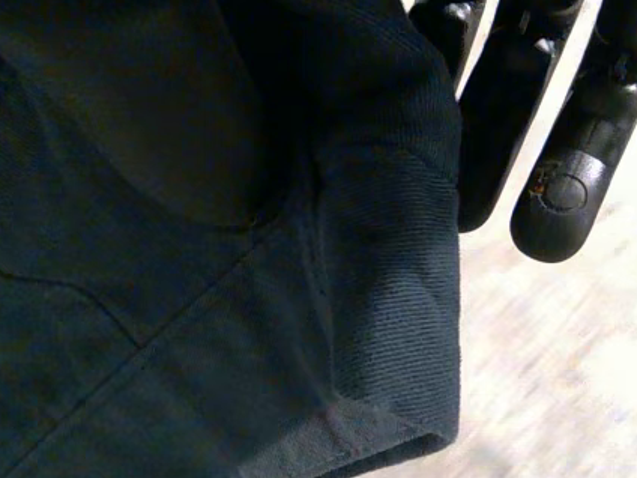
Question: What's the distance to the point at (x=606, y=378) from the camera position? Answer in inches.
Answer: 22.5

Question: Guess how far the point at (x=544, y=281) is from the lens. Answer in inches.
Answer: 23.9

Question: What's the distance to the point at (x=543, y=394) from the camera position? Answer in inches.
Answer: 22.1

